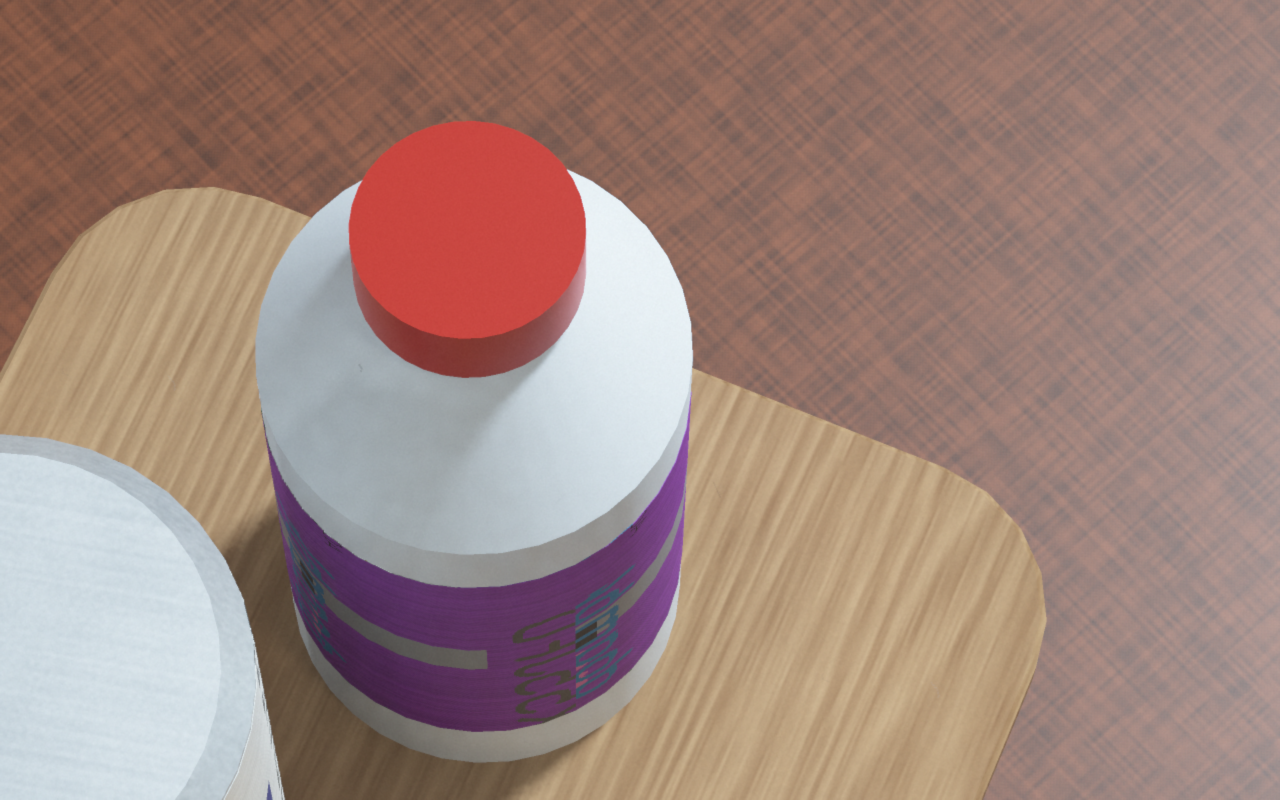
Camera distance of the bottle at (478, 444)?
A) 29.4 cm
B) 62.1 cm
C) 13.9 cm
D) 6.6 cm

B

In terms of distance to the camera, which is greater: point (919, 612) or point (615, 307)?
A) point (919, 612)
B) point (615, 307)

A

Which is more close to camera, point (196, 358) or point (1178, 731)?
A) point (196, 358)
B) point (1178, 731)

A

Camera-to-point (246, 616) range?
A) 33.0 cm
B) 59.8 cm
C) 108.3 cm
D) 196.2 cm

B

